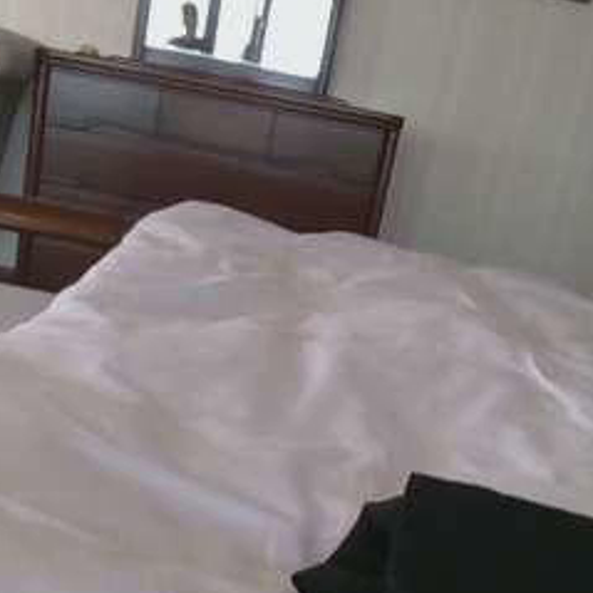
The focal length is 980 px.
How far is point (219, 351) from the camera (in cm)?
73.1
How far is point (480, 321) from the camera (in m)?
1.048
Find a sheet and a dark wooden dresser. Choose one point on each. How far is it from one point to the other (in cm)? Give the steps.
Sheet: at (112, 482), depth: about 44.0 cm
Dark wooden dresser: at (135, 140), depth: about 307.6 cm
Gap across the image: about 102.7 cm
Depth gap = 307.6 - 44.0 = 263.6 cm
Total distance = sqrt(gap across the image^2 + depth gap^2) = sqrt(102.7^2 + 263.6^2) = 282.9 cm
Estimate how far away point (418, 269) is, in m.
1.427
